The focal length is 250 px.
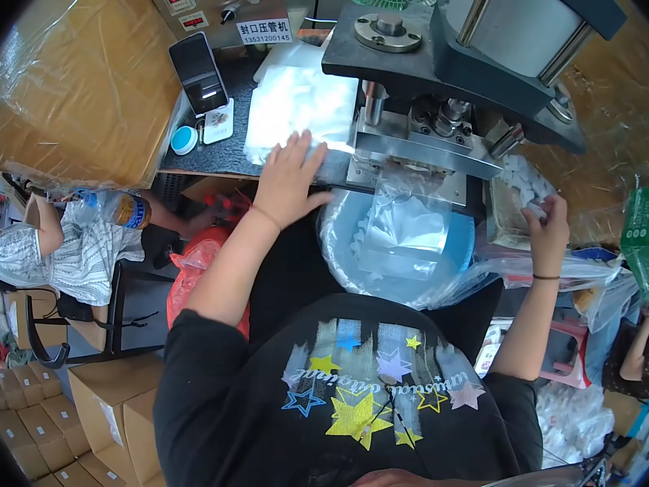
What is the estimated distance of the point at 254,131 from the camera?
1.398 ft

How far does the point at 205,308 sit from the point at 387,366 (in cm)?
28.4

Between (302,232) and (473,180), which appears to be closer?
(473,180)

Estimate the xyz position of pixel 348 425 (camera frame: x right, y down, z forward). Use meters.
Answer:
(0.025, 0.200, 0.222)

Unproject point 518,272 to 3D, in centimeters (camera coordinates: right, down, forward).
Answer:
(37.2, 5.6, 37.4)

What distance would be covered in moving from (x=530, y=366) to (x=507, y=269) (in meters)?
0.201

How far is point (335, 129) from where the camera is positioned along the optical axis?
1.421 feet

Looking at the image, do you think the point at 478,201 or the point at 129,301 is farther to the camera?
the point at 129,301

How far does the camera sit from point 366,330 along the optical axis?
1.240 ft

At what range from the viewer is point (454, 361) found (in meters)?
0.312

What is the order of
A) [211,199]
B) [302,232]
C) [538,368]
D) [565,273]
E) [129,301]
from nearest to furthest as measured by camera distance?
[538,368] < [565,273] < [302,232] < [211,199] < [129,301]

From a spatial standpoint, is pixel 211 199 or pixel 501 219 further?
pixel 211 199

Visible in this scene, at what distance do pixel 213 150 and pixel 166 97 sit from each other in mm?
169

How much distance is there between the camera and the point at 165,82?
0.350 m

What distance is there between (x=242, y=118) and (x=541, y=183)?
2.002 ft

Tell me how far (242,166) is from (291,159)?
102 mm

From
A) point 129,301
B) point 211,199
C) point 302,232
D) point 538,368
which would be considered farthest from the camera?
point 129,301

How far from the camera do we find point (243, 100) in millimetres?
453

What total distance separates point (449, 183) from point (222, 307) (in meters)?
0.435

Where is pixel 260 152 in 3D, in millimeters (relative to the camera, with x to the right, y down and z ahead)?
(-119, -167, 432)

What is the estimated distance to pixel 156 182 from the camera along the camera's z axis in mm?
942

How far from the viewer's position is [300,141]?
416 millimetres

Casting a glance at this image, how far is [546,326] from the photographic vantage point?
0.896 feet
